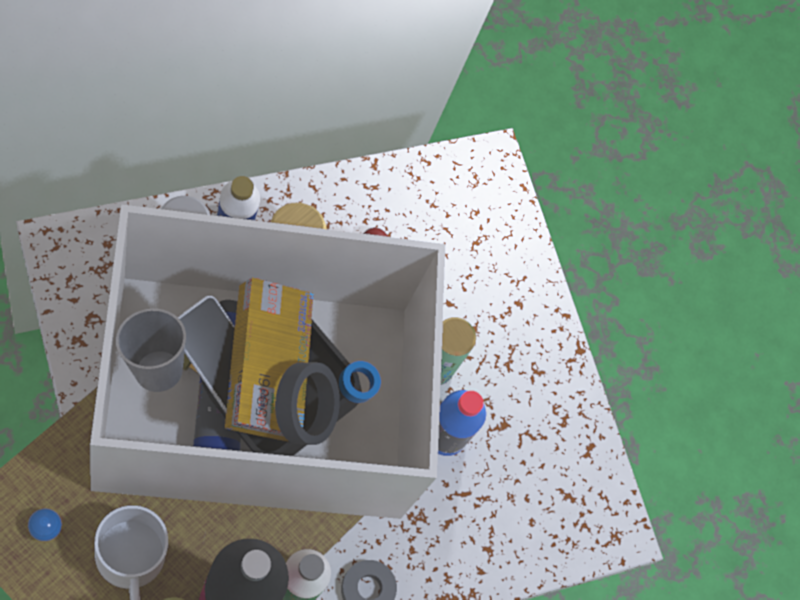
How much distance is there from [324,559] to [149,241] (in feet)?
1.484

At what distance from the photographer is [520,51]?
3.332 metres

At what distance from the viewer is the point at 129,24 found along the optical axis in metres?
1.931

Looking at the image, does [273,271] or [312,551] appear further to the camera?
[273,271]

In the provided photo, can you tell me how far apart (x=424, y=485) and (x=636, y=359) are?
1.438 m

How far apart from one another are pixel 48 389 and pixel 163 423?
101.5cm

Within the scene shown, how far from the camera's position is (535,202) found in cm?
213.0

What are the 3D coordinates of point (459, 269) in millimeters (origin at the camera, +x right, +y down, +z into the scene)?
(84, -43, 2068)

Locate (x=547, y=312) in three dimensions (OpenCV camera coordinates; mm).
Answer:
(208, 18, 2070)

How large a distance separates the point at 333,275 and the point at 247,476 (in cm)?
30.9

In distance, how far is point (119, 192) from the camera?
2407 mm

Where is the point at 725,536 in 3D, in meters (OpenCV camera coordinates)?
(0.666, 0.484, 3.007)

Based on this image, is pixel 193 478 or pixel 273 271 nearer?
pixel 193 478

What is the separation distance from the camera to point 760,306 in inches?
126.59

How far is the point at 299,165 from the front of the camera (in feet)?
8.255

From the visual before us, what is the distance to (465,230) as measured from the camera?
2.092m

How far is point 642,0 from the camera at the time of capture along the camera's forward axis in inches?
135.75

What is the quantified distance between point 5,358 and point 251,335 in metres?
1.233

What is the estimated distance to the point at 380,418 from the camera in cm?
196.4

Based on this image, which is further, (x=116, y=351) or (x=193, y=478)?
(x=116, y=351)

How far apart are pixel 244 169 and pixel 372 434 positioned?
2.252ft
